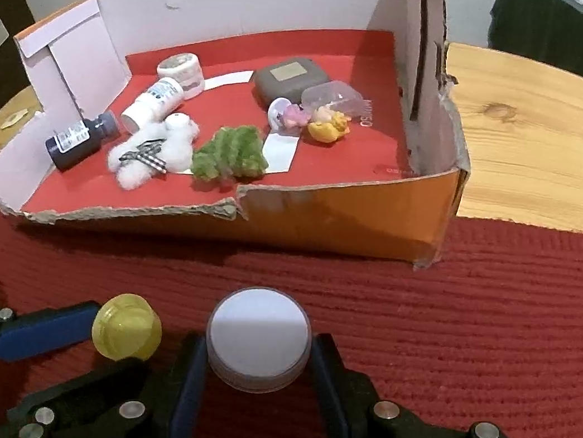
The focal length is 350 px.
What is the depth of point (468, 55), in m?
0.259
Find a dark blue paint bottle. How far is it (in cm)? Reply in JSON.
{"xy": [81, 137], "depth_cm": 21.9}
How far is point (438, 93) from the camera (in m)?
0.132
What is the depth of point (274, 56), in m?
0.265
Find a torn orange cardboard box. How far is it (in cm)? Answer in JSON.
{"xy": [348, 224], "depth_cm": 11.5}
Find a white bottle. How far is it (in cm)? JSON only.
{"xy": [153, 106], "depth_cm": 22.3}
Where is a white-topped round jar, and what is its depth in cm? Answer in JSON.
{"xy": [258, 341], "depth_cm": 11.8}
